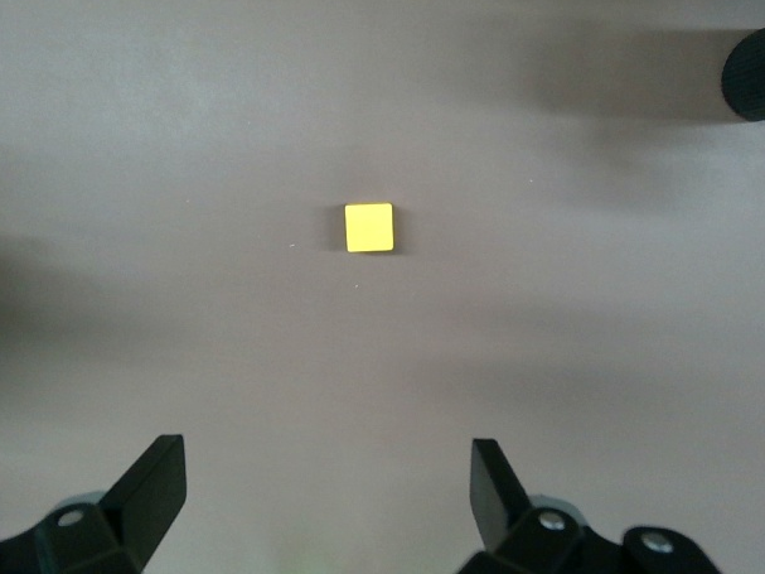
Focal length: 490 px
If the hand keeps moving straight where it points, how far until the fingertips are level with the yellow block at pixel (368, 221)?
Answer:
Roughly 361mm ahead of the tips.
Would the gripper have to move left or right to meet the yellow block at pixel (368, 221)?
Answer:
right
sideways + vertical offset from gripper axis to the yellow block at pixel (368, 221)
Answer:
Move the gripper 18mm to the right and 73mm up.
